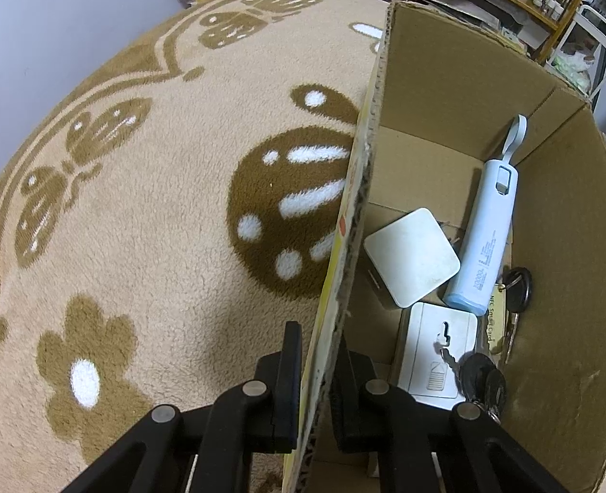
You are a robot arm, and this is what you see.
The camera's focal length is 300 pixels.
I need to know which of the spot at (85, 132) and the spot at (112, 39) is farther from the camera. The spot at (112, 39).
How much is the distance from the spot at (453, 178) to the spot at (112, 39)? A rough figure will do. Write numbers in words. Forty-eight centimetres.
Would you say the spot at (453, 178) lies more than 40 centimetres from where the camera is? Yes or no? No.
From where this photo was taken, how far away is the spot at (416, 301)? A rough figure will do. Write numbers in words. Fifteen centimetres.
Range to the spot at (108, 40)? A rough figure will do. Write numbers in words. Twenty-nine centimetres.
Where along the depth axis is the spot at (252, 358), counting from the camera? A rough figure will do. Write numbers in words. Sixteen centimetres.
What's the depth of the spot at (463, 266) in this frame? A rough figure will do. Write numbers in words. Fifteen centimetres.
